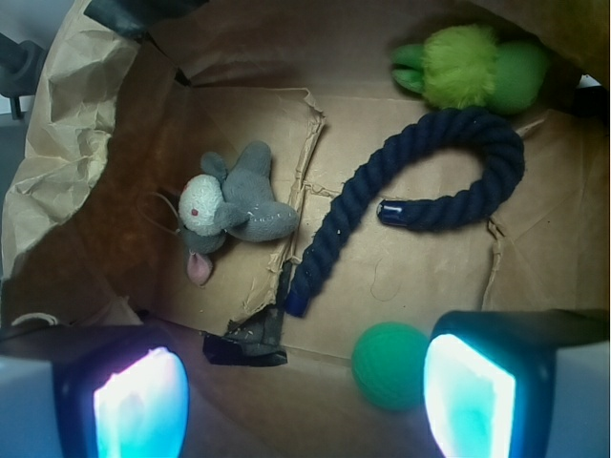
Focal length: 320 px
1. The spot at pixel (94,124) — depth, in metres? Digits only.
0.107
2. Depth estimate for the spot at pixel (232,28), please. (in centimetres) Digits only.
16.5
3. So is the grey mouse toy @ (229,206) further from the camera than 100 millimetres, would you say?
yes
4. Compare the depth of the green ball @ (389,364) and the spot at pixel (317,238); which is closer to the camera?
green ball @ (389,364)
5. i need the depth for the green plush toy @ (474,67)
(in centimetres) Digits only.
14.8
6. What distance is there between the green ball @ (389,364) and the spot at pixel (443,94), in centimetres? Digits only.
13.8
